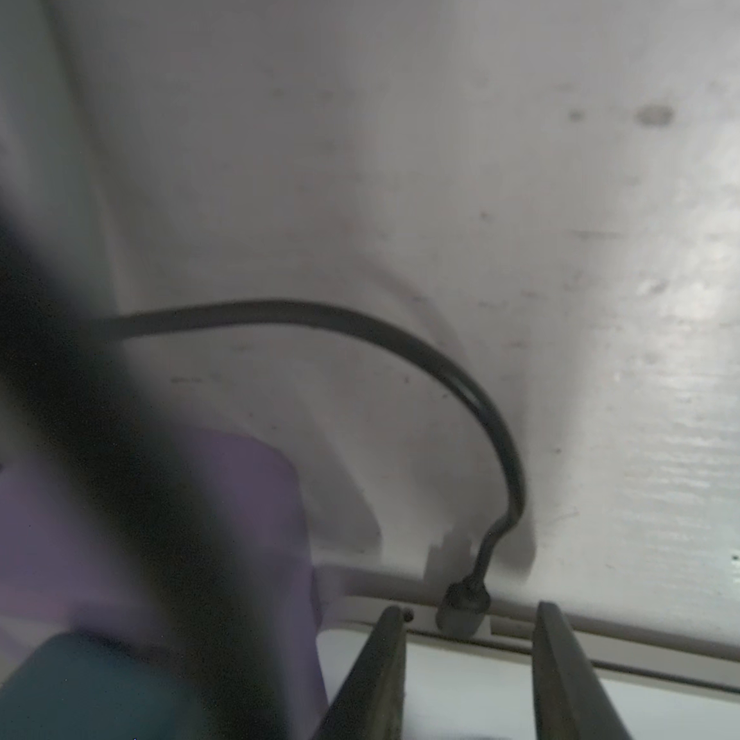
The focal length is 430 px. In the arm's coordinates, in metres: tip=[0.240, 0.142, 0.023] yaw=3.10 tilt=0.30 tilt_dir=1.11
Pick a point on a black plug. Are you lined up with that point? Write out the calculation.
Black plug: pixel (466, 602)
Spot straight below the gripper: (438, 561)
Error right in the image ~ 0.007 m
Error up in the image ~ -0.002 m
Image right, in the arm's axes = (cos(yaw), sin(yaw)) = (cos(3.10), sin(3.10)) = (-0.999, 0.042)
Image up, in the arm's axes = (-sin(yaw), cos(yaw)) = (-0.042, -0.999)
Move = error right * image right + error up * image up = 0.007 * (-0.999, 0.042) + (-0.002) * (-0.042, -0.999) = (-0.007, 0.002) m
Goal = tip + move = (0.240, 0.142) + (-0.007, 0.002) = (0.233, 0.144) m
Distance to move = sqrt((-0.007)**2 + 0.002**2) = 0.007 m
Lined up (within 0.02 m)? 0.007 < 0.02, so yes
